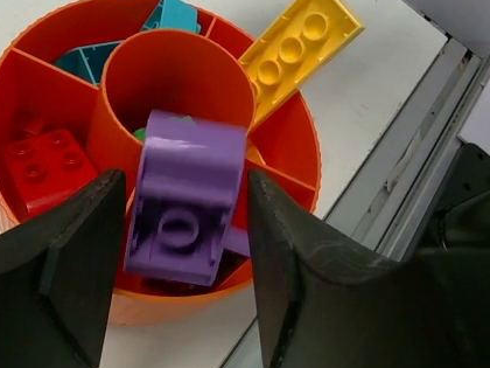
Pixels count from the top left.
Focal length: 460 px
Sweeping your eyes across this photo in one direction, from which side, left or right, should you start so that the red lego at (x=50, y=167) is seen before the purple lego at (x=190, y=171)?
left
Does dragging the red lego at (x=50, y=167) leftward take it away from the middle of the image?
yes
